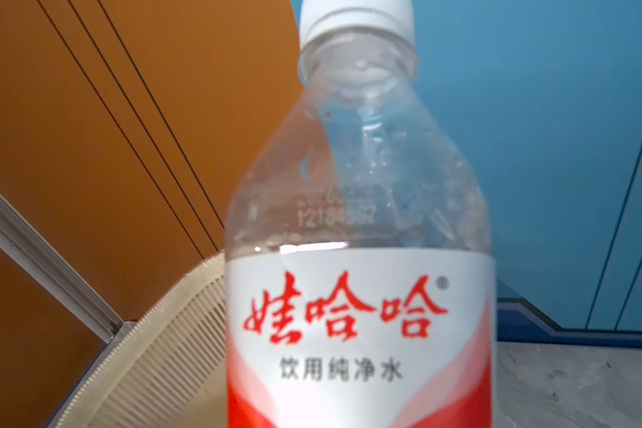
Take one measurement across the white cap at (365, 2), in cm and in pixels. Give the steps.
Physical span ~ 2.9 cm
Edge pixels: (301, 5), (411, 1)
Span in pixels = sqrt((411 - 301)**2 + (5 - 1)**2) = 110 px
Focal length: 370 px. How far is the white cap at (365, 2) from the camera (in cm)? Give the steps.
Depth = focal length * physical span / span in pixels = 370 * 2.9 / 110 = 9.8 cm
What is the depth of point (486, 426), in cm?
6.7
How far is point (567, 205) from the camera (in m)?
0.419
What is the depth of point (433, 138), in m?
0.081
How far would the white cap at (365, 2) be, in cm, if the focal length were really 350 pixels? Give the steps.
Depth = focal length * physical span / span in pixels = 350 * 2.9 / 110 = 9.2 cm
